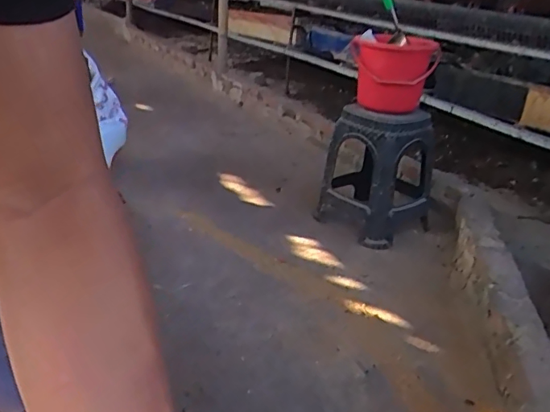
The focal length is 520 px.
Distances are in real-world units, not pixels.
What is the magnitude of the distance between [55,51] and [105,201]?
7.4 centimetres

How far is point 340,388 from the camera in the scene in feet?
4.20

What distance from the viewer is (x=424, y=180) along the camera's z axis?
206.3 cm

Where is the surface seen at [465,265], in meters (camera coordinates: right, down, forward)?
(0.641, 0.202, 1.742)

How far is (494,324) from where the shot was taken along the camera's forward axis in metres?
1.40

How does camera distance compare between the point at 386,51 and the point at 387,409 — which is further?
the point at 386,51

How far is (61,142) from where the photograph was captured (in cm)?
24.4

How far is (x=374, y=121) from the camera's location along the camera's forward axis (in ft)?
6.02

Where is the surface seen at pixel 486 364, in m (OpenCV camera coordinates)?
(0.547, 0.409, 1.339)

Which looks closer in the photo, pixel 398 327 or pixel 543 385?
pixel 543 385

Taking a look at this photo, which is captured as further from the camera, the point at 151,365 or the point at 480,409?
the point at 480,409

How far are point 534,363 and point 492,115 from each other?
4.798 ft

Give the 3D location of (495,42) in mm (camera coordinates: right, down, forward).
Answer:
(925, -687, 2174)

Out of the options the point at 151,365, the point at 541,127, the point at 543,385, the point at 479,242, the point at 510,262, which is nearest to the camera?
the point at 151,365

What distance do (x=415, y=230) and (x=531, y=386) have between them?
0.91 metres

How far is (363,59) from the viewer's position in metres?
1.85

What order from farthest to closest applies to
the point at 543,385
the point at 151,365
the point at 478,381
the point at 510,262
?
1. the point at 510,262
2. the point at 478,381
3. the point at 543,385
4. the point at 151,365

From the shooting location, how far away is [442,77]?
254.1cm

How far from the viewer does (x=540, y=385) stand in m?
1.17

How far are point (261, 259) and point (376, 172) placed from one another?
54.2cm

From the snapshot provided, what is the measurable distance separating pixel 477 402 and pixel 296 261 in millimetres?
783

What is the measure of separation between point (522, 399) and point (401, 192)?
3.463 feet

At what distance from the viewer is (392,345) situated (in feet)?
4.75
